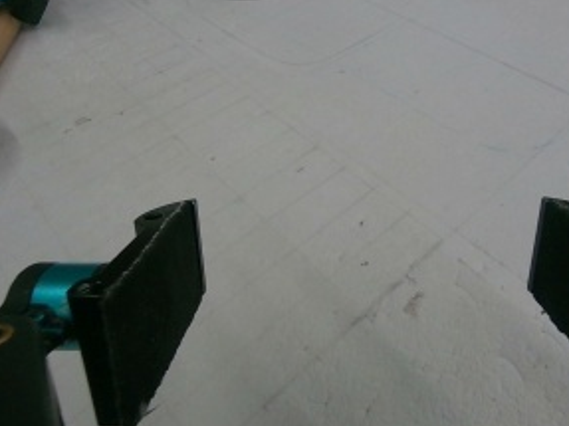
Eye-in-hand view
Q1. distance from camera to point (169, 145)?
A1. 0.225 m.

Q2. Quick one: how much further out is point (456, 260) than point (270, 383)?
A2. 0.022 m.

Q3. camera to point (500, 292) distance pls
A3. 0.156 m.

